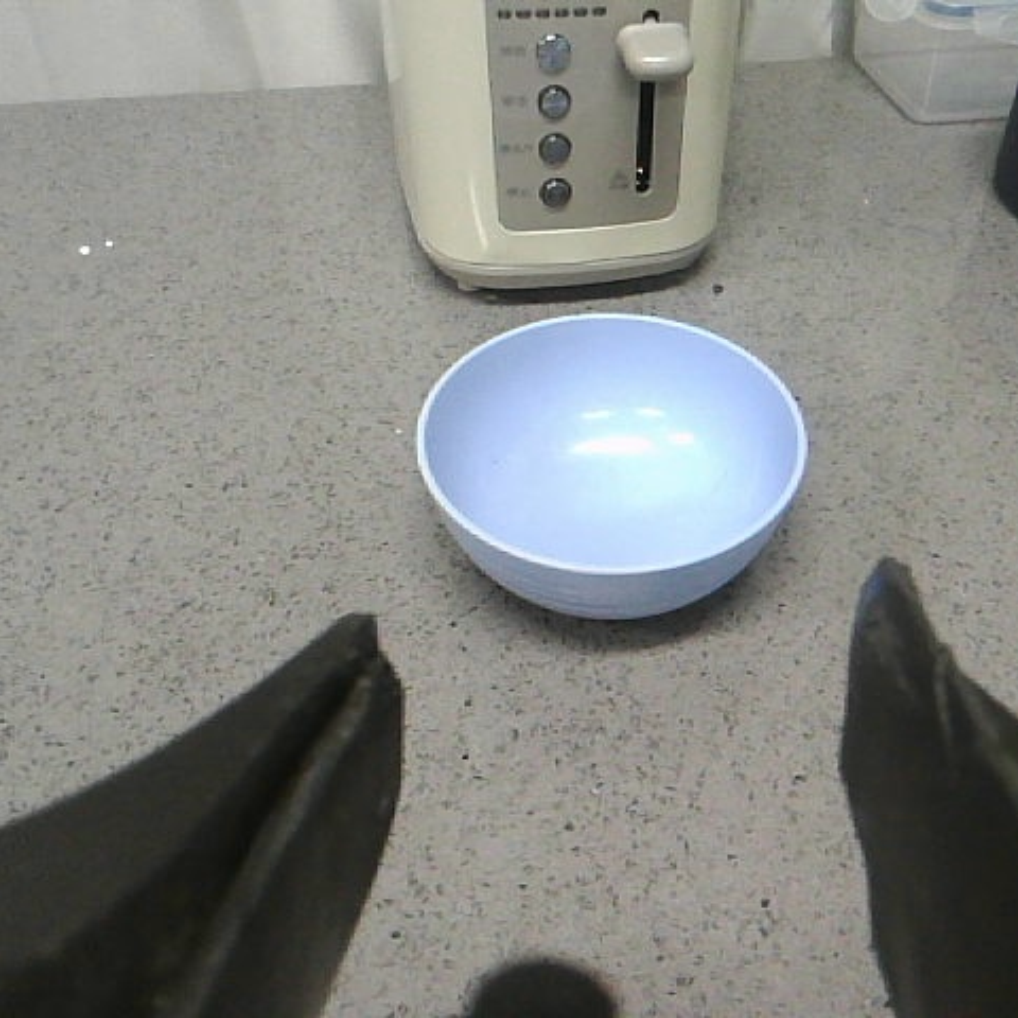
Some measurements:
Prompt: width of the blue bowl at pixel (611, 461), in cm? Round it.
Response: 13 cm

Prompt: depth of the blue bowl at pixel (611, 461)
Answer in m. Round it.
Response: 0.41 m

